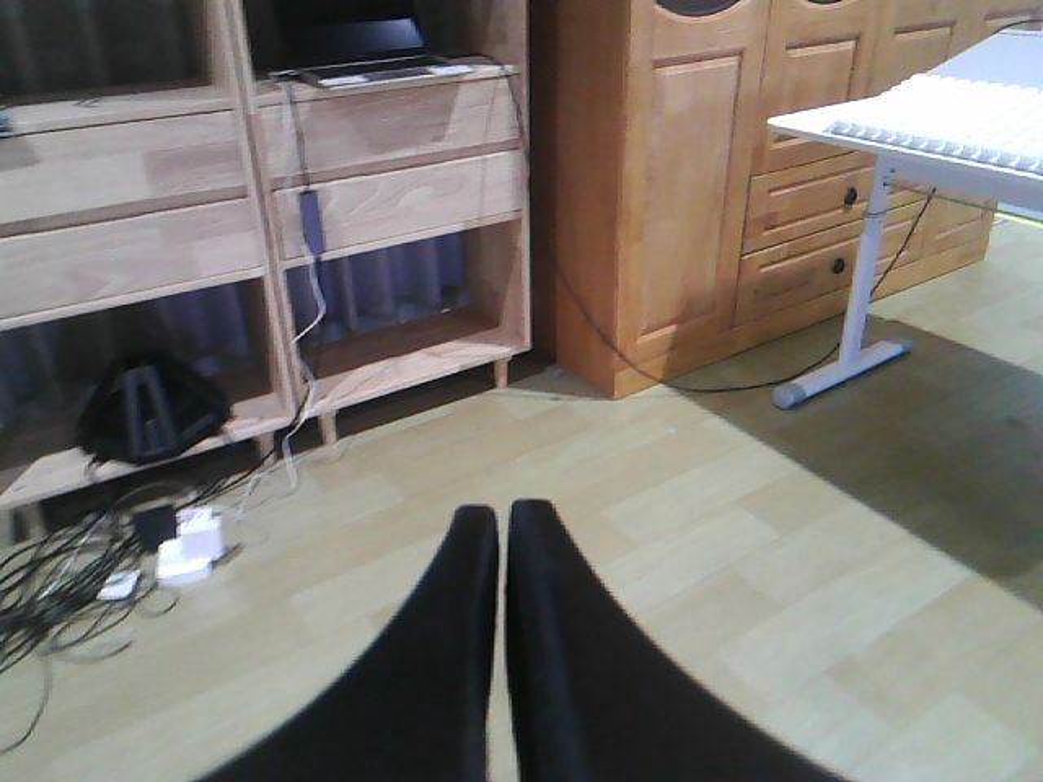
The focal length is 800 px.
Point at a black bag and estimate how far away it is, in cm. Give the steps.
Pixel: (149, 409)
Edge pixels: (153, 351), (153, 463)
Size in pixels = 463 - 351 = 112 px
Physical size ~ 22.4 cm
Distance = focal length * physical size / size in pixels = 800 * 22.4 / 112 = 160.0 cm
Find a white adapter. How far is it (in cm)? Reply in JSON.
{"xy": [181, 556], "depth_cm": 148.8}
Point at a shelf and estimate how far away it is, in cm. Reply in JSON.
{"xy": [383, 181], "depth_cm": 161.2}
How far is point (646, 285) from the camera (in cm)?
188.0
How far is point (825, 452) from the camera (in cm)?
176.2
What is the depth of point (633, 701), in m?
0.069
